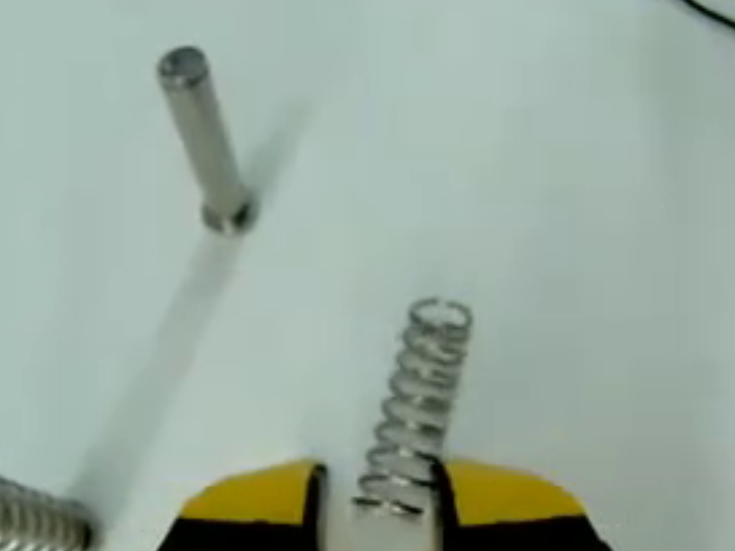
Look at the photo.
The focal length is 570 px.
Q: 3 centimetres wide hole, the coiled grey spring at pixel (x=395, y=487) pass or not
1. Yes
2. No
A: 1.
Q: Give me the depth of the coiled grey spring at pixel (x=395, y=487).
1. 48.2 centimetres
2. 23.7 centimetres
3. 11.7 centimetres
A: 3.
